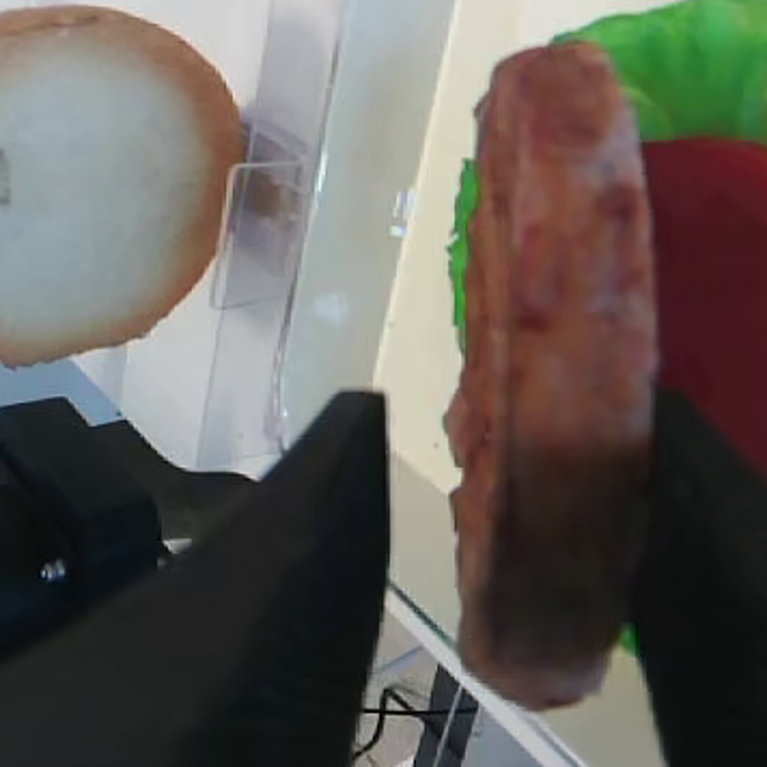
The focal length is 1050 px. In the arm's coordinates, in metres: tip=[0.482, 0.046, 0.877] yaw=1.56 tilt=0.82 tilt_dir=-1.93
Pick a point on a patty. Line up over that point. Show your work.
Patty: pixel (554, 388)
Where the gripper would land: (749, 381)
Error right in the picture ≈ 0.011 m, ignoring height (the point only appears left of the landing spot because of the viewpoint)
Error up in the picture ≈ 0.011 m
Picture right, in the arm's axes = (cos(yaw), sin(yaw)) = (cos(1.56), sin(1.56)) = (0.011, 1.000)
Picture up, in the arm's axes = (-sin(yaw), cos(yaw)) = (-1.000, 0.011)
Move = error right · picture right + error up · picture up = 0.011 · (0.011, 1.000) + 0.011 · (-1.000, 0.011) = (-0.011, 0.011) m
Target = tip + move = (0.482, 0.046) + (-0.011, 0.011) = (0.471, 0.057) m
Length of the move = √((-0.011)² + 0.011²) = 0.016 m
Already lined up (within 0.02 m)? 0.016 < 0.02, so yes
